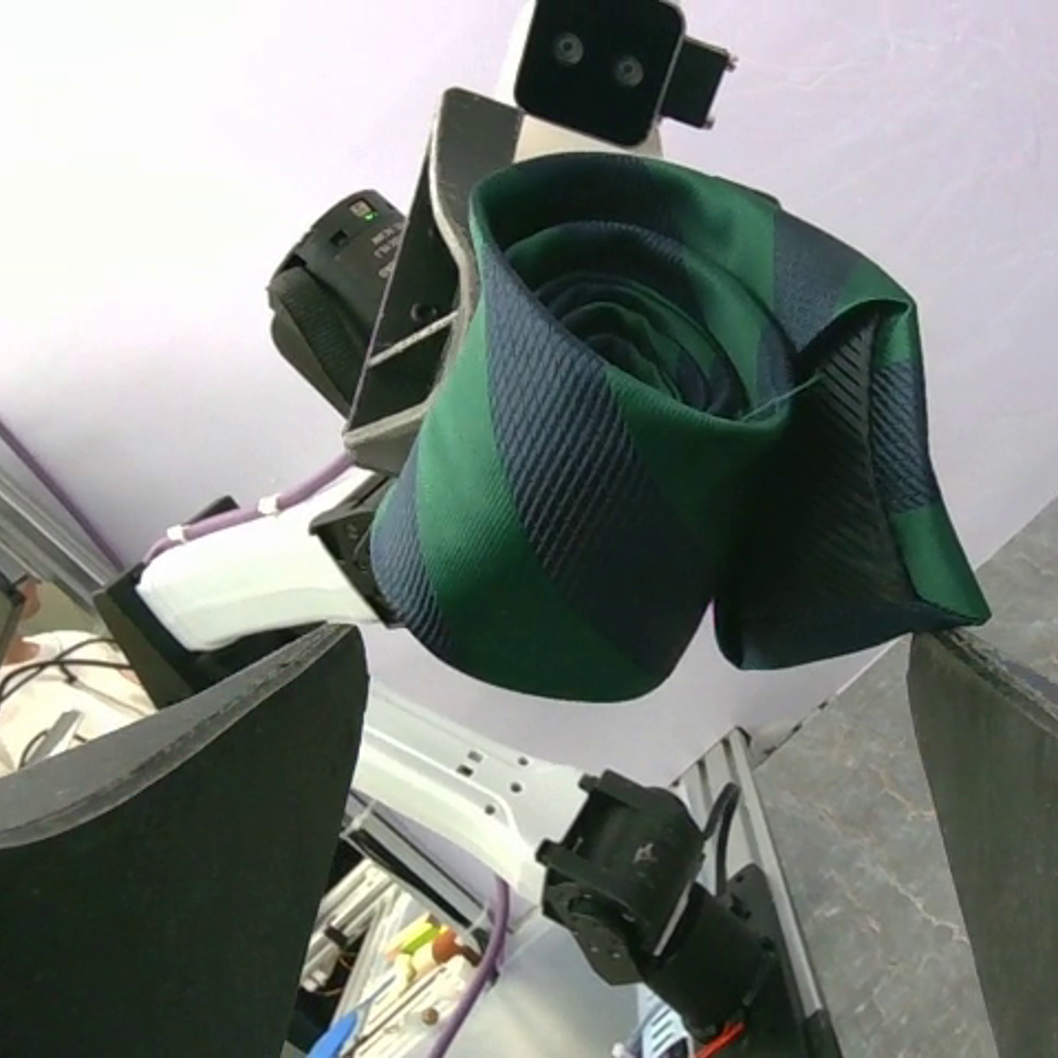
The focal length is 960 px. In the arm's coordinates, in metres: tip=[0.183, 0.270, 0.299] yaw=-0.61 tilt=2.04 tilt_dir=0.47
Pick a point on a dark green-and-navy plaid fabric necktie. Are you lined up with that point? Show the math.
Dark green-and-navy plaid fabric necktie: at (666, 463)
Where the gripper would land if lowered straight down: (635, 639)
Offset right in the image ≈ 0.024 m
Offset up in the image ≈ -0.015 m, ignoring height (the point only appears above the landing spot because of the viewpoint)
Image right, in the arm's axes = (cos(yaw), sin(yaw)) = (cos(-0.61), sin(-0.61)) = (0.820, -0.573)
Image up, in the arm's axes = (-sin(yaw), cos(yaw)) = (0.573, 0.820)
Move = offset right × image right + offset up × image up = 0.024 × (0.820, -0.573) + (-0.015) × (0.573, 0.820) = (0.011, -0.026) m
Target = tip + move = (0.183, 0.270) + (0.011, -0.026) = (0.194, 0.244) m
Distance to move = √(0.011² + (-0.026)²) = 0.028 m
Lined up (within 0.02 m)? 0.028 ≥ 0.02, so no
